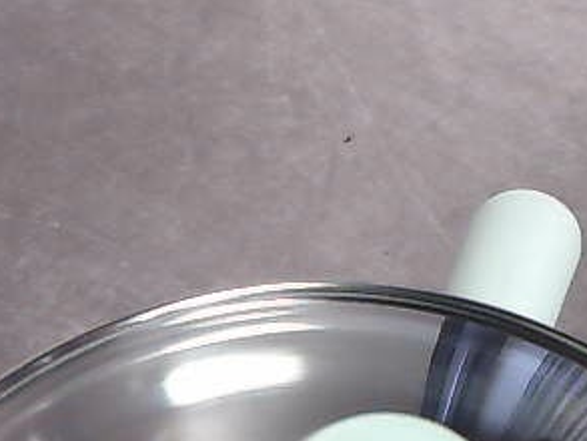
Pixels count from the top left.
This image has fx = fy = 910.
Operator: Which of the two, point (369, 255) or point (247, 141), is further from the camera? Use a full sentence.
Robot: Between point (369, 255) and point (247, 141), the greater distance from the camera belongs to point (247, 141).
Operator: How far is point (247, 141) from the lid @ (103, 435)? Use a full sentence.
Robot: Between point (247, 141) and the lid @ (103, 435), the distance is 32.7cm.
Operator: camera-to-point (213, 215) minus camera-to-point (135, 439)? Use a full sentence.
Robot: Depth-wise, point (213, 215) exceeds point (135, 439) by 26.9cm.
Operator: which one closer to camera, the lid @ (103, 435) or point (561, 179)? Use a full sentence.
Robot: Comparing how far the lid @ (103, 435) and point (561, 179) are from the camera, the nearer is the lid @ (103, 435).
Operator: Report the depth value at point (157, 137). Use a full sentence.
Robot: Along the camera's viewing axis, point (157, 137) is 47.3cm out.
Operator: What's the depth of point (97, 375) in this frame? Use a full sentence.
Robot: From the lens, point (97, 375) is about 16.3cm away.
Operator: I'm wondering how far point (135, 439) is from point (157, 137). Use a full sentence.
Robot: Point (135, 439) lies at a distance from point (157, 137) of about 32.6cm.
